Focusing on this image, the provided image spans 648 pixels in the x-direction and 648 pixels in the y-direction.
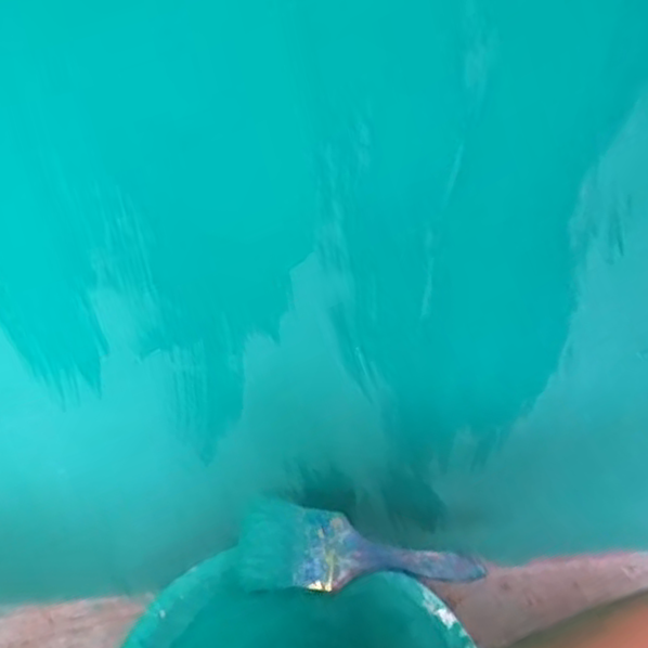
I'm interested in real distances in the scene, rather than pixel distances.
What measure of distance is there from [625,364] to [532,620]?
292 mm

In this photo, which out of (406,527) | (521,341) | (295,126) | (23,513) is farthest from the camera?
(406,527)

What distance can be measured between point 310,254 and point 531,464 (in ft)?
0.973

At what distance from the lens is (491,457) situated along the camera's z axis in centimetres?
59.3

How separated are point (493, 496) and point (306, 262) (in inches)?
12.09

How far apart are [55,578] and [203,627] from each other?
165 mm

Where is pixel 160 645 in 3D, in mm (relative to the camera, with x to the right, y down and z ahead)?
(-113, 223, 523)

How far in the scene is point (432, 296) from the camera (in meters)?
0.462

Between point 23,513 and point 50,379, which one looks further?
point 23,513

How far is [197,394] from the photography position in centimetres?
49.6

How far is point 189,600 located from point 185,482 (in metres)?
0.086

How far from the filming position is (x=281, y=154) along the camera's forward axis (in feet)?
1.251

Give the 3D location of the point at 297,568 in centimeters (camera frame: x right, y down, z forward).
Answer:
(-1.9, 17.6, 54.1)

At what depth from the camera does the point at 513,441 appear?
1.906ft

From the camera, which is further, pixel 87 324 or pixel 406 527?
pixel 406 527

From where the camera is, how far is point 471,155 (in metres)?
0.394

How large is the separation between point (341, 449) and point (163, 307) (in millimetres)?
192

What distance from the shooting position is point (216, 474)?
56.2 cm

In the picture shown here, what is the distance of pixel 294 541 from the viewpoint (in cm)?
54.8

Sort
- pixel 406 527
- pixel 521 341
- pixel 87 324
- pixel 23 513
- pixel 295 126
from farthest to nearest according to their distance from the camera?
pixel 406 527 → pixel 23 513 → pixel 521 341 → pixel 87 324 → pixel 295 126

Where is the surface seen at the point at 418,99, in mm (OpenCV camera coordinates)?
(47, -111, 372)

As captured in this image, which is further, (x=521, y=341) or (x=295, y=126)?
(x=521, y=341)

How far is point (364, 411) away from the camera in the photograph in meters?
0.532
